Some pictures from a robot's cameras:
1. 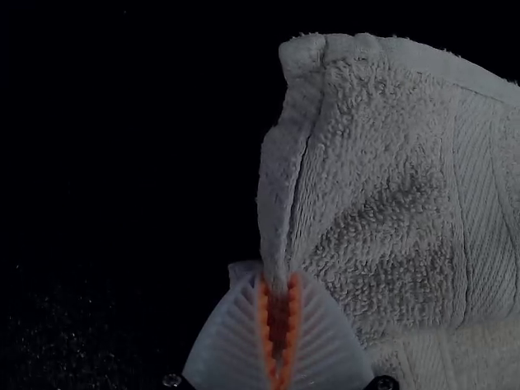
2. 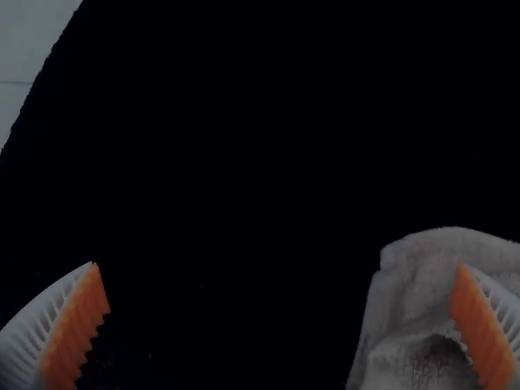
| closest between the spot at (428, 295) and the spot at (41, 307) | spot at (41, 307) |
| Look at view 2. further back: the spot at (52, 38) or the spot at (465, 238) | spot at (52, 38) |
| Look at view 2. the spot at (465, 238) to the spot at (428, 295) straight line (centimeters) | 3.7 |
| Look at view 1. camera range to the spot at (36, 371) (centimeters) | 15.8 |
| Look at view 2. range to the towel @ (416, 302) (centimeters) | 21.6 |
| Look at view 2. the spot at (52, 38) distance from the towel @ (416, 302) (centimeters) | 32.4 |
